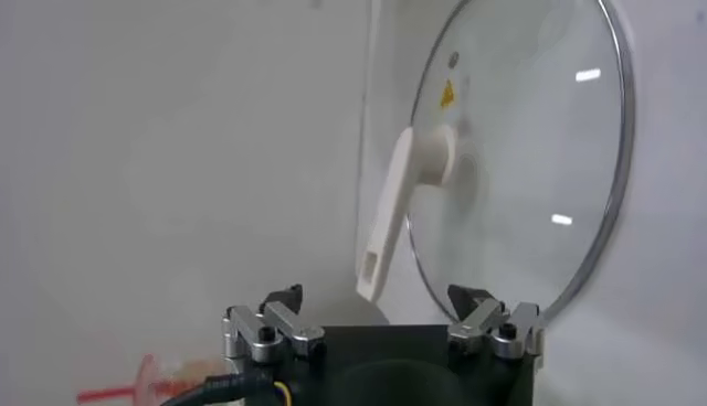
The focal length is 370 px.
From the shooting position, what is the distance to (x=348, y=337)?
17.2 cm

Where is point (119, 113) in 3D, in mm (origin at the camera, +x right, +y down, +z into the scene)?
(-389, -160, 601)

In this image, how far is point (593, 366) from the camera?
0.211 meters

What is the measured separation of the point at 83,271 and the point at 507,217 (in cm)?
69.1

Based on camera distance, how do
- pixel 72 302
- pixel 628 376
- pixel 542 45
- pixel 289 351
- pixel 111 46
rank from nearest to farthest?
pixel 289 351
pixel 628 376
pixel 542 45
pixel 111 46
pixel 72 302

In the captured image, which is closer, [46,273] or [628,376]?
[628,376]

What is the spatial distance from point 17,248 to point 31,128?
20.0cm

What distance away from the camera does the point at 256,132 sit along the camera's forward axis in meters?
0.659

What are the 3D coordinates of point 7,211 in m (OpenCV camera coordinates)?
(-0.562, 0.004, 0.586)

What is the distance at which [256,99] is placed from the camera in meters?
0.649

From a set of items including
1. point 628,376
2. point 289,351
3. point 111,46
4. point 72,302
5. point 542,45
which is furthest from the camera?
point 72,302

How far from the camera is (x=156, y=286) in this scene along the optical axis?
660mm

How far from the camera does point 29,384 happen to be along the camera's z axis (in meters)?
0.636

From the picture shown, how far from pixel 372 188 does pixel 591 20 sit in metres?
0.426

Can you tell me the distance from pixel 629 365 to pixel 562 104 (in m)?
0.159

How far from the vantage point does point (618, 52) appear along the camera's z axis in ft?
0.664

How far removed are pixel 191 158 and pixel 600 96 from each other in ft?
1.990

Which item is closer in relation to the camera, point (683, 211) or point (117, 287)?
point (683, 211)

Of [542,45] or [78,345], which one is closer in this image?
[542,45]

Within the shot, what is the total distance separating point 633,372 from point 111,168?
2.349ft

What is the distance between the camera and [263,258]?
2.291 ft

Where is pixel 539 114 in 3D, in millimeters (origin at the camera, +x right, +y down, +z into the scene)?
(131, -67, 255)

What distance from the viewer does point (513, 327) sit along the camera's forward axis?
0.534 feet
